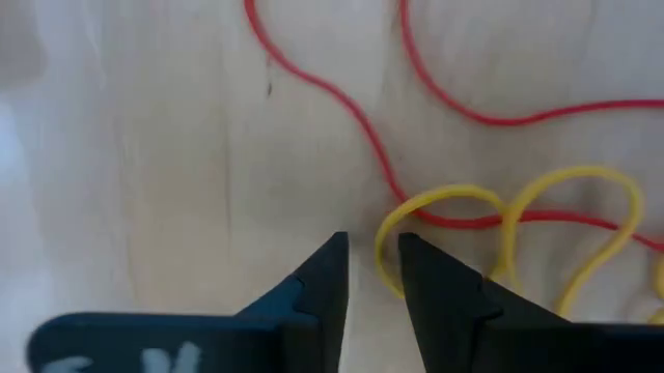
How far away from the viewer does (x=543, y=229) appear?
0.300 ft

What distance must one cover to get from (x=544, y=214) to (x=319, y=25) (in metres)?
0.08

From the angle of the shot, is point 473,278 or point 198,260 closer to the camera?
point 473,278

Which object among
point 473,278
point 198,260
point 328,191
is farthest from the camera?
point 198,260

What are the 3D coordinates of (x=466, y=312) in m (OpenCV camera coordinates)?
(0.024, 0.022, 0.061)

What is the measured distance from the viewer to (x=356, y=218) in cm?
10.4

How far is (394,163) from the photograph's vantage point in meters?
0.10

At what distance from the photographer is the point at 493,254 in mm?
97

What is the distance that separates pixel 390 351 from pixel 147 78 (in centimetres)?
12.2

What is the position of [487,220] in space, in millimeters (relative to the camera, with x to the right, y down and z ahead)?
(43, 8, 94)

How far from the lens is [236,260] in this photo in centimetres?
12.1

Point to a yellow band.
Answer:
(571, 172)

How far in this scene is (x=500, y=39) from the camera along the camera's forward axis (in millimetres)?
81

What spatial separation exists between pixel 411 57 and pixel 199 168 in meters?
0.07

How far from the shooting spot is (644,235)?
3.39 inches

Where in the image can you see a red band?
[330,88]

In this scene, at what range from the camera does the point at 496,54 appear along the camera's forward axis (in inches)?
3.25

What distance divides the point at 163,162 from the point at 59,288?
0.09 meters
